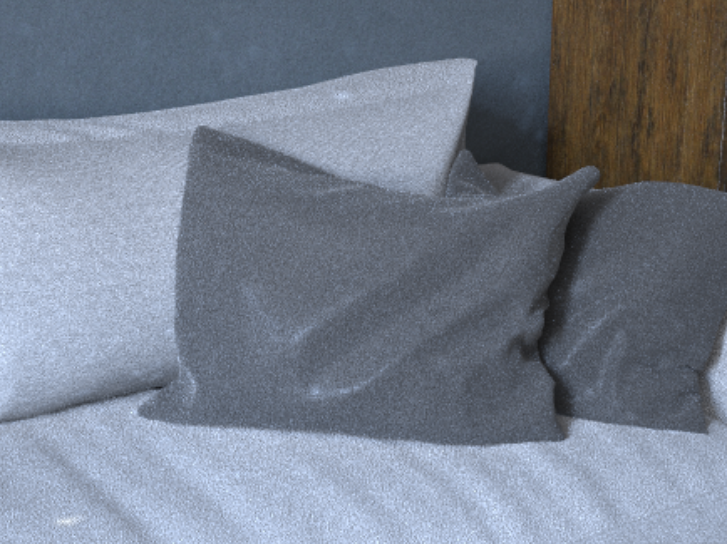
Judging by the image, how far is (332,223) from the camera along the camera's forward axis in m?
1.76

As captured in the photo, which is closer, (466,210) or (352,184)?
(466,210)

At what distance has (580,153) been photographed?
2.56 meters

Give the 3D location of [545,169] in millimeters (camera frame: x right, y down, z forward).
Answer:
(317, -176, 2664)

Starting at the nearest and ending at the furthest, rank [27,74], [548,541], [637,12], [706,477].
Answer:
[548,541], [706,477], [27,74], [637,12]

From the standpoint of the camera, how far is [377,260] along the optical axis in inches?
68.2

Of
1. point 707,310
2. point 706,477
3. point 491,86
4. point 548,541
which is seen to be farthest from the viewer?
point 491,86

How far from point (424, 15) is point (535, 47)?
0.24 meters

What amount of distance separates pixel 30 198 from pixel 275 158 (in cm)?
33

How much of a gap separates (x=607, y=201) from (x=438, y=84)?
37 cm

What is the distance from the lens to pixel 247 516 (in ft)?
5.14

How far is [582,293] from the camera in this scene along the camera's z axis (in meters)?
1.85

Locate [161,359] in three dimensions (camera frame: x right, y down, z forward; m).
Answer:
(-0.26, 0.11, 1.87)

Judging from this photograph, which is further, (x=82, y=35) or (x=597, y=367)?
(x=82, y=35)

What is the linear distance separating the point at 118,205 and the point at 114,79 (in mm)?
429

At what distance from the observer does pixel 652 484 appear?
171 cm

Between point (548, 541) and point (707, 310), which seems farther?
point (707, 310)

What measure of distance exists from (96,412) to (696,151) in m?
1.03

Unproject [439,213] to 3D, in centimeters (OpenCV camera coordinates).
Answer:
(9, -7, 176)

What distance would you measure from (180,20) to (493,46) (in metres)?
0.58

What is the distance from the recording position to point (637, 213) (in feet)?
6.20

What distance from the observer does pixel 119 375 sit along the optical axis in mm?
1855

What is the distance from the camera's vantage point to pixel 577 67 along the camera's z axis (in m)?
2.54
